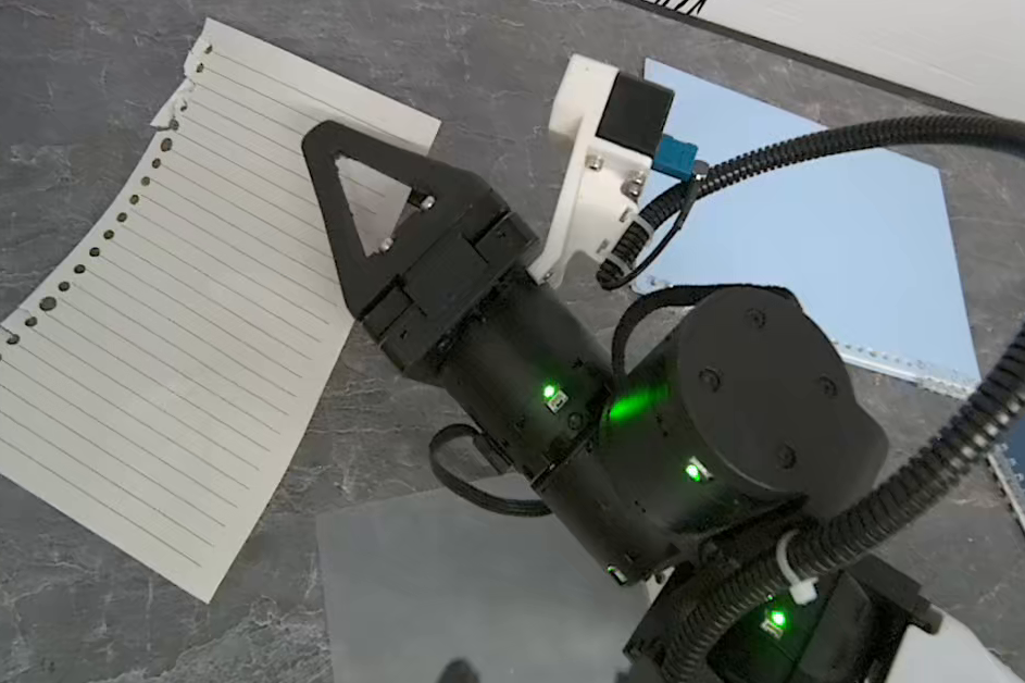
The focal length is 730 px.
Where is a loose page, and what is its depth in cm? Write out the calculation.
Pixel: (159, 336)
Edge pixels: (59, 509), (334, 74)
Apparent span = √((334 - 59)² + (509 - 74)²) = 515 px
Real span ≈ 24.8 cm
Depth = focal length · real span / apparent span = 730 · 24.8 / 515 = 35.2 cm
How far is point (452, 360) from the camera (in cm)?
27.0
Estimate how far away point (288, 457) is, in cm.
33.6
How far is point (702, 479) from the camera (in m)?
0.20
